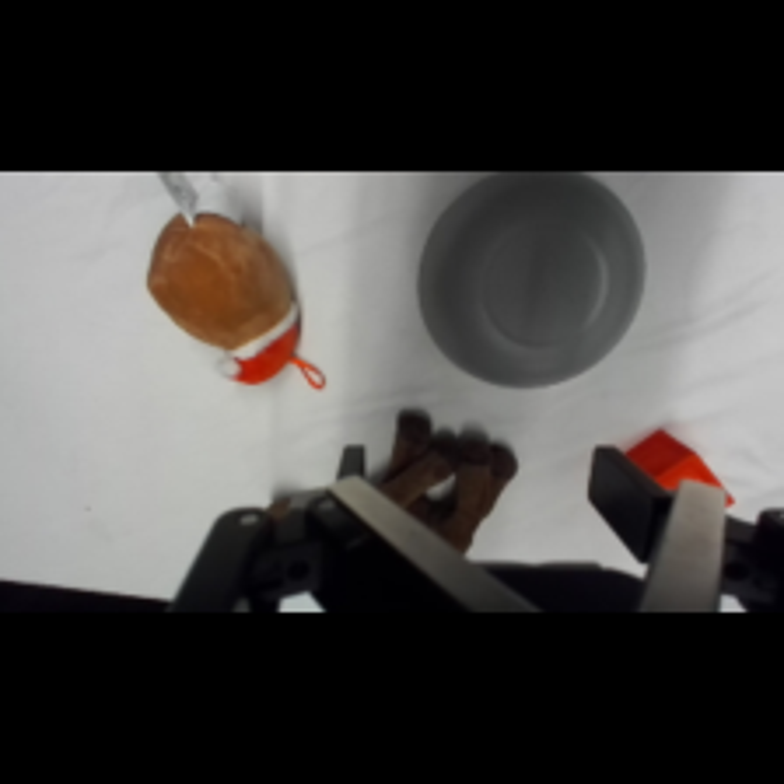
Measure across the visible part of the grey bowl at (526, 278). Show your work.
Physical size ≈ 16.0 cm
Edges: (421, 280), (642, 280)
Apparent size = 642 - 421 = 221 px
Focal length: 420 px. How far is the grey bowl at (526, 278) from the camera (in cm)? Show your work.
Distance = focal length * physical size / apparent size = 420 * 16.0 / 221 = 30.4 cm
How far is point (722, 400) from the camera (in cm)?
36.8
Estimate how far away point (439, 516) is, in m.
0.392
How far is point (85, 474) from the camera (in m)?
0.430
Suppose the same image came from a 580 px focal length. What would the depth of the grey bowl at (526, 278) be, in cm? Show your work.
Distance = focal length * physical size / apparent size = 580 * 16.0 / 221 = 42.0 cm
